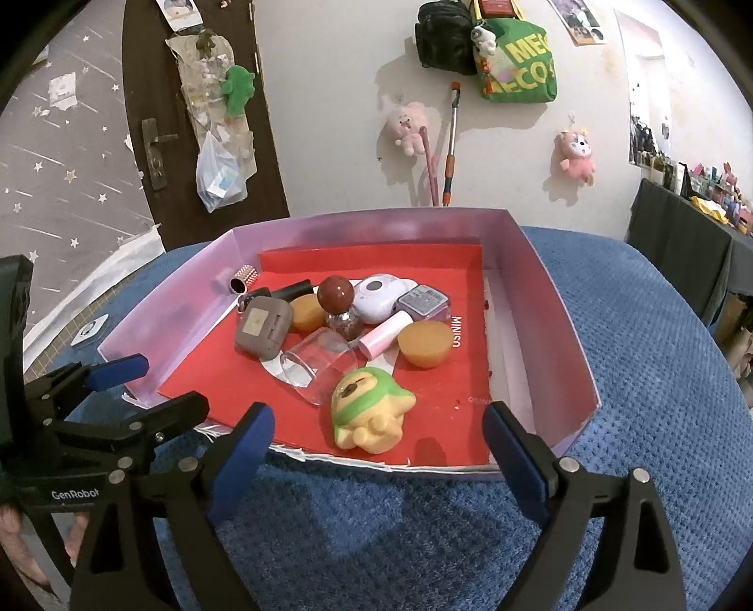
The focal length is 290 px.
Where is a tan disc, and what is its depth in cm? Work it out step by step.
Position in the image: (424, 342)
Endpoints: (398, 344), (452, 344)
Size in the image = 452 − 398 = 54 px
Real size ≈ 3.5 cm
Distance = focal length × real size / size in the image = 290 × 3.5 / 54 = 18.8 cm
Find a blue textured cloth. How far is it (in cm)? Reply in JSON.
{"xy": [317, 537], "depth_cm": 11.4}
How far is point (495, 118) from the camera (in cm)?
91.3
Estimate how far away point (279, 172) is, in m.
1.303
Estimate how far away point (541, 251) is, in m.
0.314
